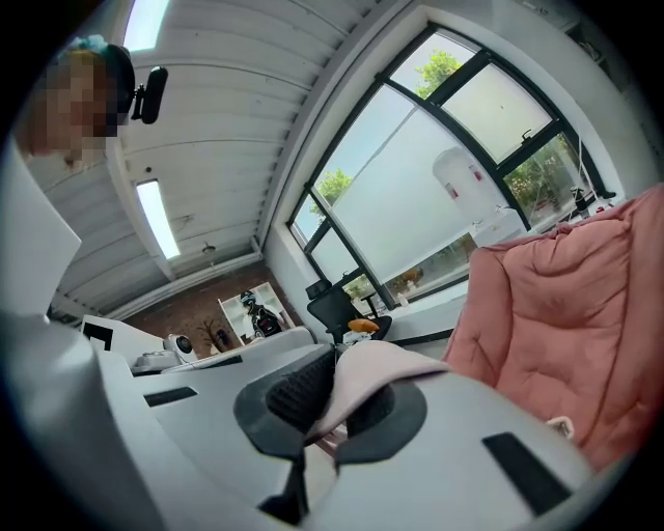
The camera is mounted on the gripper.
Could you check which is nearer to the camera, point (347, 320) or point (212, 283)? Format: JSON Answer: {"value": "point (347, 320)"}
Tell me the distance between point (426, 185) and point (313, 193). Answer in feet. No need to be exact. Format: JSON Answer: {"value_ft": 5}
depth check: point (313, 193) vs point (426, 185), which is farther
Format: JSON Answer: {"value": "point (313, 193)"}
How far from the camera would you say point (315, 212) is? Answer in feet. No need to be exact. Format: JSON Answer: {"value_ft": 8}
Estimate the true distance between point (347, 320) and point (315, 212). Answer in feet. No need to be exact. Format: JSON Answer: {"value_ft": 6}
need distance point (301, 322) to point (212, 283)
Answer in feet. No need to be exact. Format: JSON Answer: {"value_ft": 7}
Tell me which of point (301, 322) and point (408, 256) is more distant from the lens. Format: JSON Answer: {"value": "point (301, 322)"}
